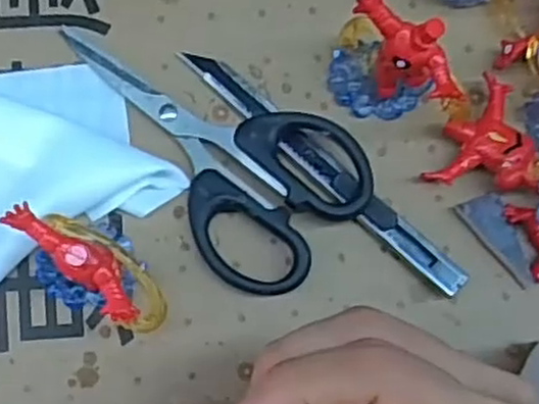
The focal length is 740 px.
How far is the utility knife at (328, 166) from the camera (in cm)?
27.6
